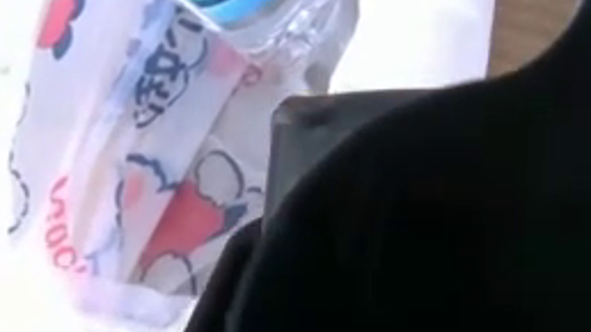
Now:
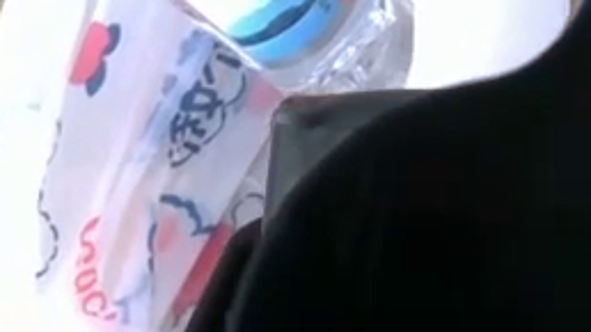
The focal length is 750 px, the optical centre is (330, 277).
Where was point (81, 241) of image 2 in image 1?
[51, 198]
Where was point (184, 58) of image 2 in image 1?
[147, 22]
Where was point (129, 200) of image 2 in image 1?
[97, 159]
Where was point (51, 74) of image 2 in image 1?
[19, 39]
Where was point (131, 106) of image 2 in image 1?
[97, 69]
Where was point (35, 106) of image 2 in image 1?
[4, 70]
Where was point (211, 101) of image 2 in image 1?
[174, 65]
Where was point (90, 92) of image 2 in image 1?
[57, 56]
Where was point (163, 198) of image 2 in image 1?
[130, 157]
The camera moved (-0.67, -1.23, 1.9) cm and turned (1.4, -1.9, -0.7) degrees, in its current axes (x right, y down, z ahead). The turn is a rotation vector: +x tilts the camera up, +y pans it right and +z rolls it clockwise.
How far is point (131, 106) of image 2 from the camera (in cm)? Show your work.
In image 1: (97, 69)
Lens distortion: small
Corrected for the turn = (97, 69) rotated by (-1.4, 1.9, 0.7) degrees = (128, 88)
Parallax in y = 88 - 106 = -18 px
Pixels from centre = 88 - 277 = -189 px
Depth = (focal length * move down - pixels from centre * move ahead) / parallax = (750 * (-1.23) - (-189) * 1.9) / (-18) = (-922.5 - (-359.1)) / (-18) = -563.4 / (-18) = 31.3 cm
